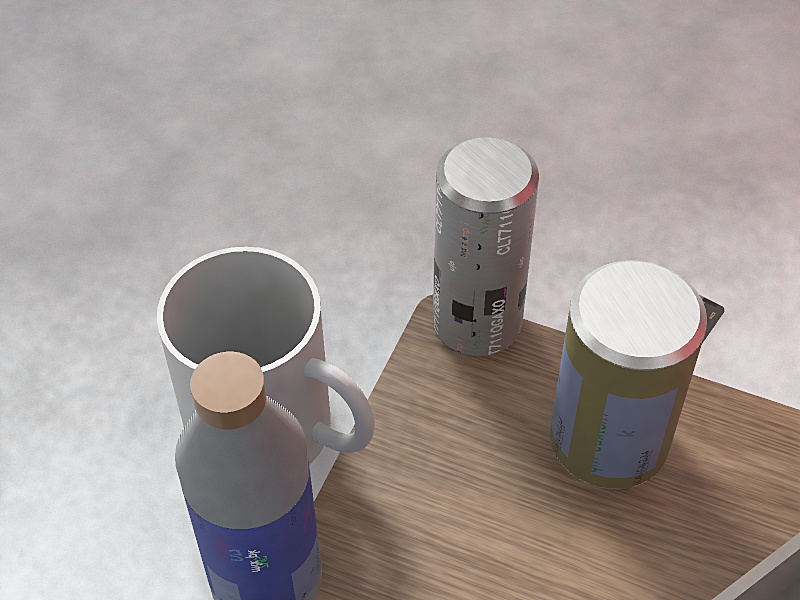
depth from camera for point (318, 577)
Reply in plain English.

I'd estimate 26 inches.

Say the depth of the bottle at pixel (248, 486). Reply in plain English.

About 22 inches.

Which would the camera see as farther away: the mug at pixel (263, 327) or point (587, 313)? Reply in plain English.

The mug at pixel (263, 327) is farther.

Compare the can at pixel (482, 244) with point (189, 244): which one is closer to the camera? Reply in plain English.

It's the can at pixel (482, 244).

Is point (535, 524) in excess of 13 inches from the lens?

yes

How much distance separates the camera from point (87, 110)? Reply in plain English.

Its depth is about 35 inches.

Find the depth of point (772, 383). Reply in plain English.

The camera is 29 inches from point (772, 383).

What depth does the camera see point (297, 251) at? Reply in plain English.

32 inches from the camera.

